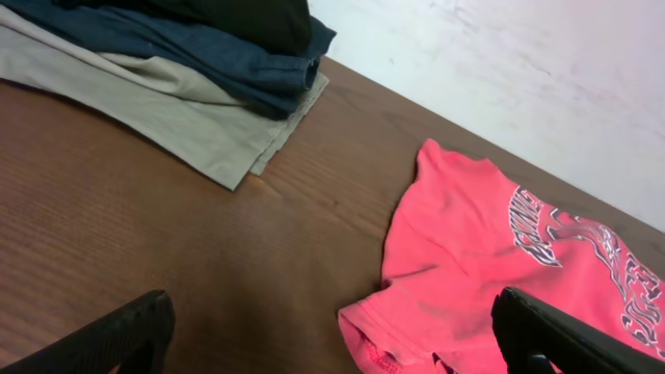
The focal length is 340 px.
<question>What's the z-distance of the surface at (425, 211) from the camera? I need it in centimetres.</question>
<answer>About 35.6 cm from the camera.</answer>
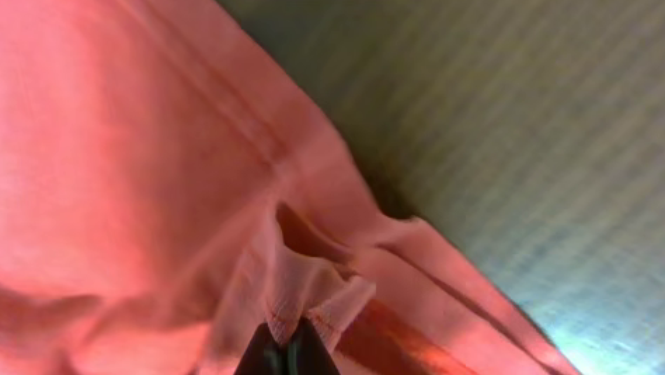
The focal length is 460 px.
<question>What's the z-distance of the surface at (41, 94) from the camera? I need it in centimetres.</question>
<answer>About 11.6 cm from the camera.</answer>
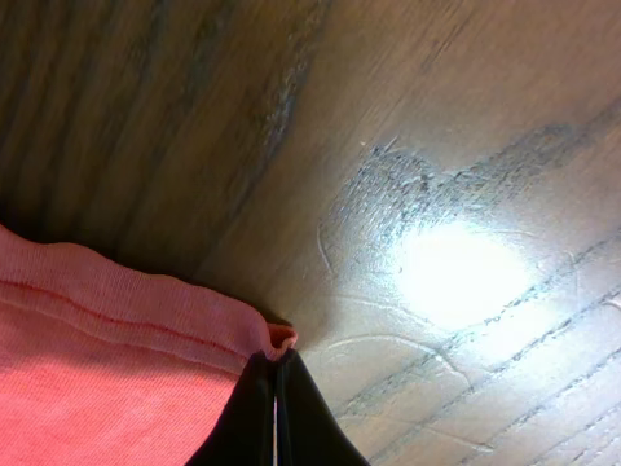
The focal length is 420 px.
<question>What's the z-distance of the surface at (348, 56) from the camera? I need it in centimetres.</question>
<answer>About 7.4 cm from the camera.</answer>
